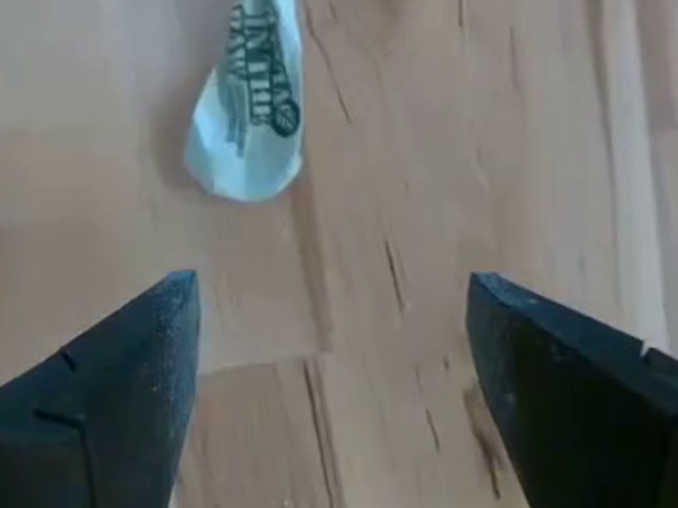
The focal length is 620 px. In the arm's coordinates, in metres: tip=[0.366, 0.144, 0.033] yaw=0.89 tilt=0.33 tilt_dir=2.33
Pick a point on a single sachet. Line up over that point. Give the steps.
Single sachet: at (249, 115)
Going straight down, the gripper lands at: (318, 261)
Gap right in the picture ≈ -0.016 m
Gap up in the picture ≈ 0.034 m
Picture right, in the arm's axes = (cos(yaw), sin(yaw)) = (cos(0.89), sin(0.89)) = (0.629, 0.777)
Picture up, in the arm's axes = (-sin(yaw), cos(yaw)) = (-0.777, 0.629)
Move = gap right * picture right + gap up * picture up = -0.016 * (0.629, 0.777) + 0.034 * (-0.777, 0.629) = (-0.036, 0.009) m
New position = tip + move = (0.366, 0.144) + (-0.036, 0.009) = (0.330, 0.153) m
Length of the move = sqrt((-0.036)^2 + 0.009^2) = 0.037 m
Lined up before the move (within 0.02 m)? 0.037 >= 0.02, so no
